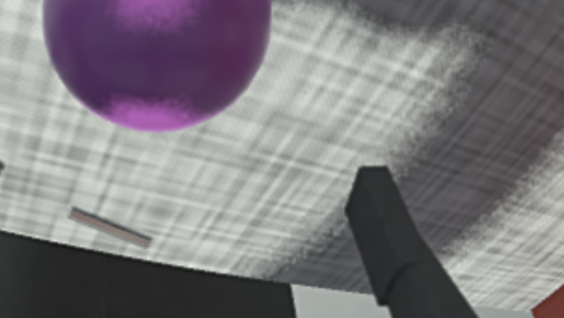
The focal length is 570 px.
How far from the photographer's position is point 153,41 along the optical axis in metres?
0.11

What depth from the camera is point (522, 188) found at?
0.27 metres

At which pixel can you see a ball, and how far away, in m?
[157, 17], 0.108 m

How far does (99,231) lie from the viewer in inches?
9.32

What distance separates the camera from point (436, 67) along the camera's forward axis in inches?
7.97
